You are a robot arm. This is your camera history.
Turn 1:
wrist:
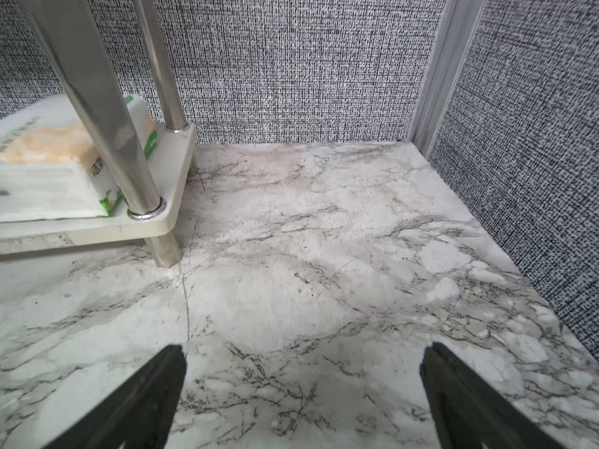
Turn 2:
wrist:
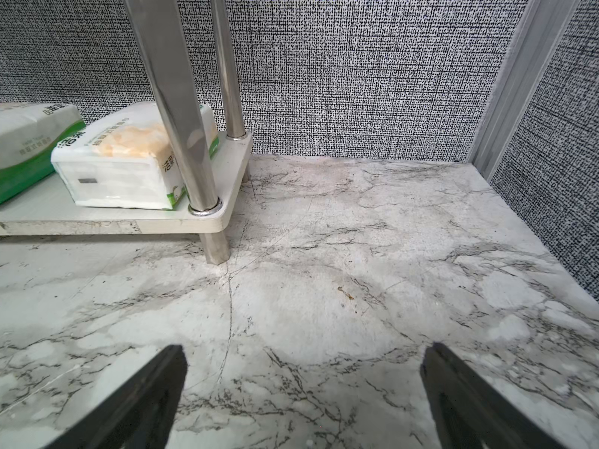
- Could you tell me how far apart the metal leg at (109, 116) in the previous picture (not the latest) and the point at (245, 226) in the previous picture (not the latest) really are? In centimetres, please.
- Approximately 16.4 cm.
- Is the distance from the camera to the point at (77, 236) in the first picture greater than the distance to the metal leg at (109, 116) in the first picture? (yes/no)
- yes
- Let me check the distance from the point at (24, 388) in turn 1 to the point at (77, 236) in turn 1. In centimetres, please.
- Estimated: 10.3 cm.
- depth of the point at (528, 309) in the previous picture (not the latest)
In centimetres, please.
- 23.3 cm from the camera.
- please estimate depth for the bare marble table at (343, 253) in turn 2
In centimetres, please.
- Maybe 28.1 cm.
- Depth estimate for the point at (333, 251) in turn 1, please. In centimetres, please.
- Approximately 27.9 cm.
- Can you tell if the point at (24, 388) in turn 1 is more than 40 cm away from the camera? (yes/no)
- no
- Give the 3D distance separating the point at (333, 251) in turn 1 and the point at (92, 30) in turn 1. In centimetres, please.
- It comes to 24.8 cm.
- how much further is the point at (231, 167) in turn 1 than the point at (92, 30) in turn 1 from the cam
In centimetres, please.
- 24.7 cm, approximately.
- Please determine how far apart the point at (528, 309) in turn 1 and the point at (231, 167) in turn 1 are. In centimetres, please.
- 39.5 cm
